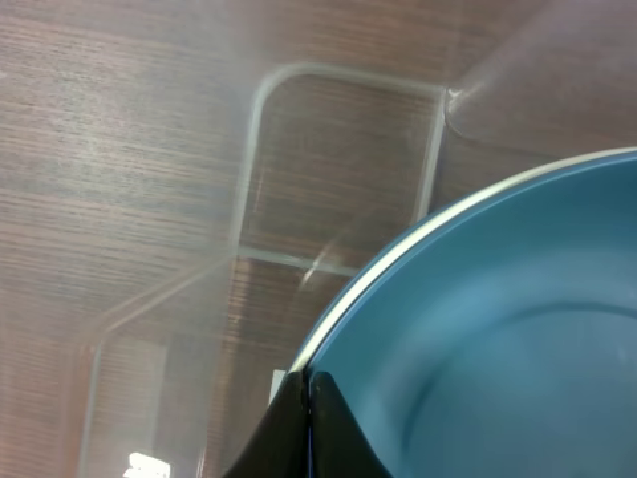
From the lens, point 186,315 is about 6.9 inches away.
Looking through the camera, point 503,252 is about 4.7 inches away.
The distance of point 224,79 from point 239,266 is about 2.9 inches.
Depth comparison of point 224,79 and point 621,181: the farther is point 224,79.
